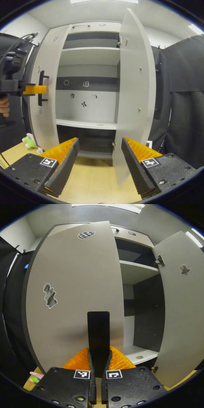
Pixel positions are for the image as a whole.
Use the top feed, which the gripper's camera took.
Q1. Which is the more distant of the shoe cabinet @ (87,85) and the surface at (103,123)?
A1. the shoe cabinet @ (87,85)

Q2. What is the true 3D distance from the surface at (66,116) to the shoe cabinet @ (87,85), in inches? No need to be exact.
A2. roughly 12 in

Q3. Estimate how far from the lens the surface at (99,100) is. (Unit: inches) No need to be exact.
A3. roughly 24 in

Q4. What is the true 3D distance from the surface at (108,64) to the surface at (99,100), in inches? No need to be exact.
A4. roughly 11 in

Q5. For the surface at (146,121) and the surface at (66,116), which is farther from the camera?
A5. the surface at (66,116)

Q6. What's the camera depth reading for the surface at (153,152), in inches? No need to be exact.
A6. roughly 3 in

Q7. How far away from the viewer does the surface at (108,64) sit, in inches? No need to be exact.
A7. roughly 22 in

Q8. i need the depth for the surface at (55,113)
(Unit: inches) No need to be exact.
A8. roughly 25 in

